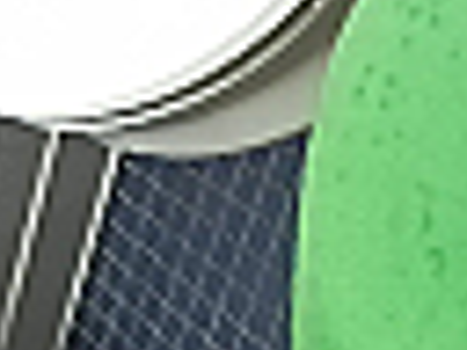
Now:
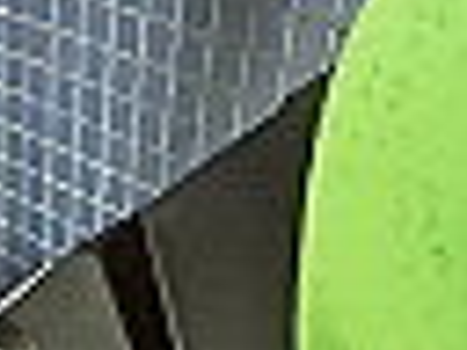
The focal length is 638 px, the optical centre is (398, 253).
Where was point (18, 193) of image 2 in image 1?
[134, 306]
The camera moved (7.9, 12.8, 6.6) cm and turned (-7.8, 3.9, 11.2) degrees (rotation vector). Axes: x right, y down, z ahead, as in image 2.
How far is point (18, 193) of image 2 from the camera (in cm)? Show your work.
Match in image 1: (134, 306)
Lens distortion: small
Corrected for the turn = (134, 306) rotated by (7.8, -3.9, -11.2) degrees = (91, 276)
Shift in y = 276 - 193 = 83 px
Pixels from centre = 276 - 253 = 23 px
Depth = (focal length * move down - pixels from centre * move ahead) / shift = (638 * 12.8 - 23 * 6.6) / 83 = (8166.4 - 151.8) / 83 = 8014.6 / 83 = 96.6 cm
